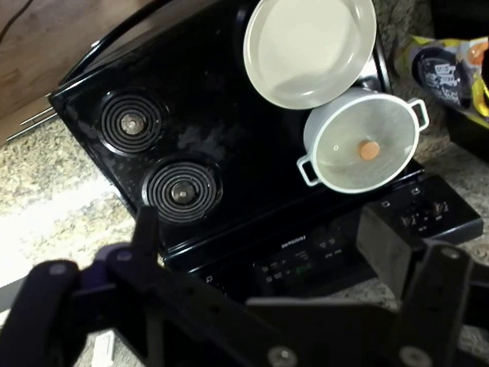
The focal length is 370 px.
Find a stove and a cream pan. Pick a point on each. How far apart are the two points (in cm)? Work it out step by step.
Stove: at (215, 117), depth ≈ 96.3 cm
Cream pan: at (307, 45), depth ≈ 89.2 cm
Offset across the image ≈ 26.7 cm
Depth offset = 96.3 − 89.2 = 7.1 cm
Straight-line distance = √(offset across the image² + depth offset²) = √(26.7² + 7.1²) = 27.6 cm
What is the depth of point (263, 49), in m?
0.89
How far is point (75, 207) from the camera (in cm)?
111.6
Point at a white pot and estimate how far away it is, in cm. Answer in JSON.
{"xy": [365, 142], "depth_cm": 88.2}
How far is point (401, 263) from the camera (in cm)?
13.0
